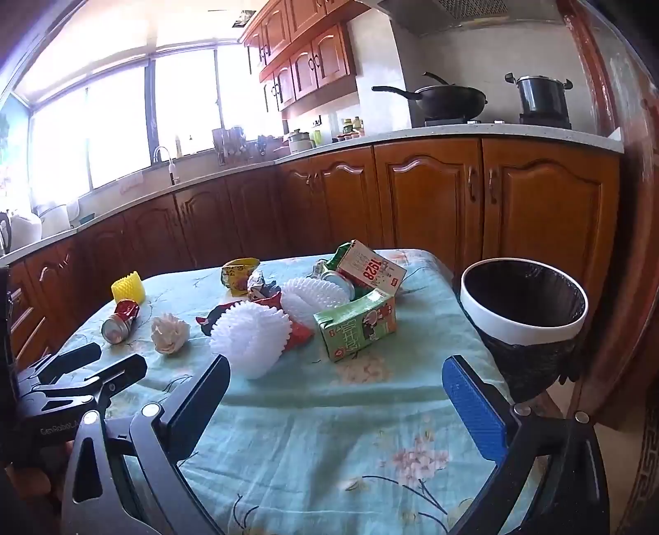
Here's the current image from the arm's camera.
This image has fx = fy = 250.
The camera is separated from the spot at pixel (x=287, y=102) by 1.62 meters.
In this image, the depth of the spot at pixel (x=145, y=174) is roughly 1.43 meters.
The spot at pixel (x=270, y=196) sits 1.63 meters from the camera.
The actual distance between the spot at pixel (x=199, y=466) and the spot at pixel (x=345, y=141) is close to 1.18 meters.
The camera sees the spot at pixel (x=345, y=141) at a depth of 1.01 meters.
